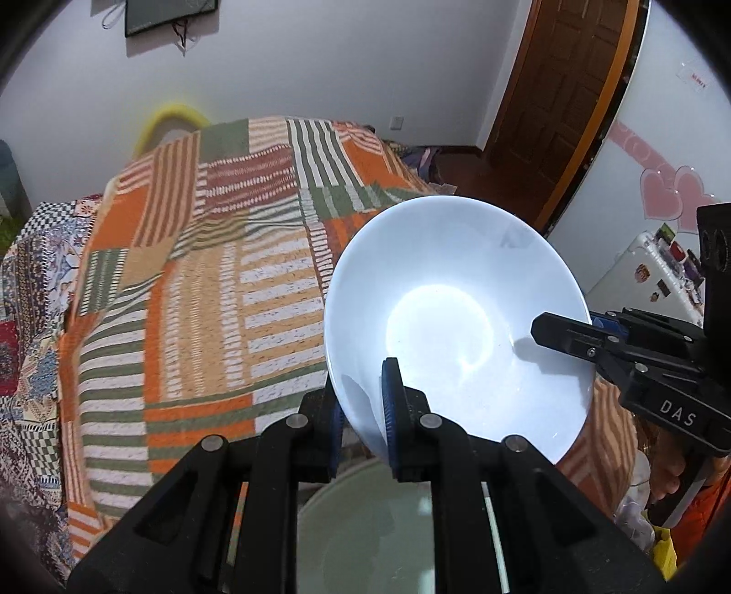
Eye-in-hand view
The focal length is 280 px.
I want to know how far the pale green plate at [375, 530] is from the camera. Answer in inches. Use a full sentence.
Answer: The pale green plate at [375, 530] sits 5.7in from the camera.
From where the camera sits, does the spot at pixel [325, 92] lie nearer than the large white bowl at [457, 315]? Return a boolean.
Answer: False
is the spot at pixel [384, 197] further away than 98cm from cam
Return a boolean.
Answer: False
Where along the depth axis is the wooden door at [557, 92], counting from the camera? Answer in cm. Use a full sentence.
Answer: Along the camera's viewing axis, the wooden door at [557, 92] is 112.7cm out.
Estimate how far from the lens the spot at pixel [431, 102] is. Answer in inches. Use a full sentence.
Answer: Along the camera's viewing axis, the spot at pixel [431, 102] is 57.9in out.
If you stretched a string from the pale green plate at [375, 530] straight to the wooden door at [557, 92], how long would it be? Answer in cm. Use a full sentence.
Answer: The wooden door at [557, 92] lies at a distance from the pale green plate at [375, 530] of about 215.3cm.
